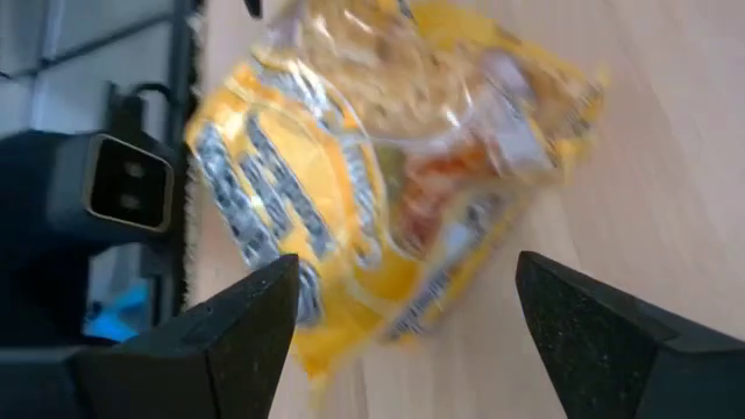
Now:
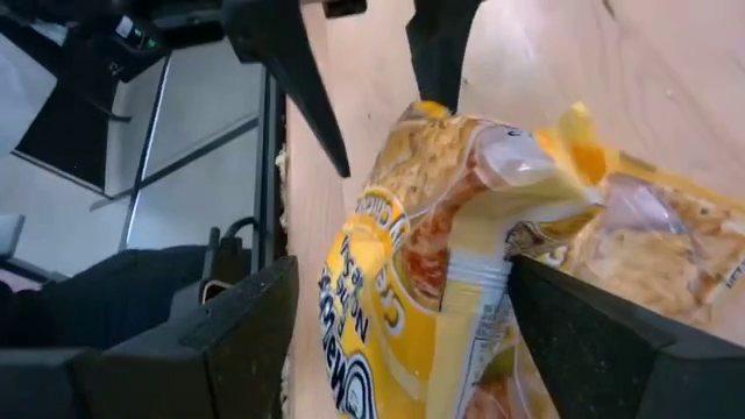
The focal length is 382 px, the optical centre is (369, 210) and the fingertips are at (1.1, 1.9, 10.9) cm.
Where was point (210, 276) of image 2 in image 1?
[106, 130]
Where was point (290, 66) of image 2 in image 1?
out of view
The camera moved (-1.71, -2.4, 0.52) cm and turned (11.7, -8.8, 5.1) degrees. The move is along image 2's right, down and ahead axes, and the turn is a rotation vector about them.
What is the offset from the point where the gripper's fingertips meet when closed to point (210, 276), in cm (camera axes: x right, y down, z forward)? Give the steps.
In image 1: (106, 130)
Lens distortion: small
Corrected for the turn = (106, 130) rotated by (-11.7, 8.8, -5.1) degrees = (186, 231)
Disparity in y = 231 − 276 = -45 px
Pixels from centre = 231 − 210 = 21 px
Depth = (focal length × move down − pixels from centre × move ahead) / disparity = (382 × (-2.4) − 21 × 0.52) / (-45) = (-916.8 − 10.92) / (-45) = -927.72 / (-45) = 20.6 cm
Right of the camera = (x − centre x) × depth / focal length = (210 − 369) × 20.6 / 382 = -8.6 cm
Down from the camera = (y − centre y) × depth / focal length = (276 − 210) × 20.6 / 382 = 3.6 cm
Offset = (right, down, depth) − fingertips = (-8.6, 3.6, 20.6) − (1.1, 1.9, 10.9) = (-9.7, 1.7, 9.7) cm
Between the fingers? no
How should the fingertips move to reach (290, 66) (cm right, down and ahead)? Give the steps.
In image 1: out of view, so can't triangulate
Estimated depth ≈ 15.2 cm
Right of the camera = (x − centre x) × depth / focal length = (290 − 369) × 15.2 / 382 = -3.1 cm
Down from the camera = (y − centre y) × depth / focal length = (66 − 210) × 15.2 / 382 = -5.7 cm
Offset = (right, down, depth) − fingertips = (-3.1, -5.7, 15.2) − (1.1, 1.9, 10.9) = (-4.2, -7.6, 4.3) cm
Between the fingers? no
